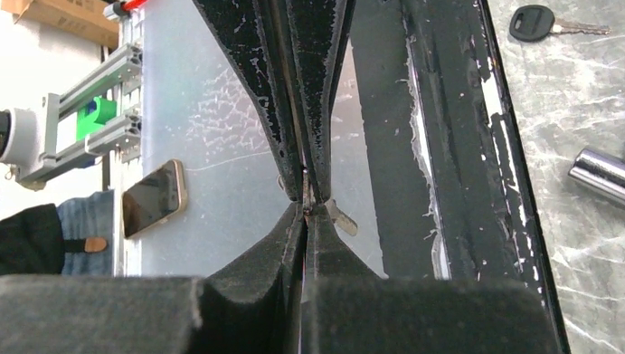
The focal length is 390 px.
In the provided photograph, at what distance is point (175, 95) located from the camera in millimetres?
565

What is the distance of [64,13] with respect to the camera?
6.740ft

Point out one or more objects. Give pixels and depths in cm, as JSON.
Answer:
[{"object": "key", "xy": [534, 24], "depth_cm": 27.8}]

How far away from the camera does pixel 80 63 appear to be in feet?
7.52

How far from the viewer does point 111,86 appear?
2.241 ft

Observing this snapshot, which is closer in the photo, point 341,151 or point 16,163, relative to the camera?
point 341,151

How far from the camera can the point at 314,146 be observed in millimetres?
114

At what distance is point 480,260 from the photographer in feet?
0.95

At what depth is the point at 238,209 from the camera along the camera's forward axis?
1.488ft

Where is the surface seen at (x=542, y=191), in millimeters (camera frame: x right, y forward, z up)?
(160, 268, -10)

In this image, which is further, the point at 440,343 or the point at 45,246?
the point at 45,246

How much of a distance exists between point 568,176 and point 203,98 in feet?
1.39

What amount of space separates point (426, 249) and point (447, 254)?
1.6cm

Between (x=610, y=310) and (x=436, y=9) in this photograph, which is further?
(x=436, y=9)

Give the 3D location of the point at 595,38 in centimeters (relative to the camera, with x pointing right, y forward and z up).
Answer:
(19.4, 25.7, 9.5)

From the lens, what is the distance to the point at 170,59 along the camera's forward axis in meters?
0.59

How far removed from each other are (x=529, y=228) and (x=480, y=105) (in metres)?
0.10

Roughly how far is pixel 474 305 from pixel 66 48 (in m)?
2.74
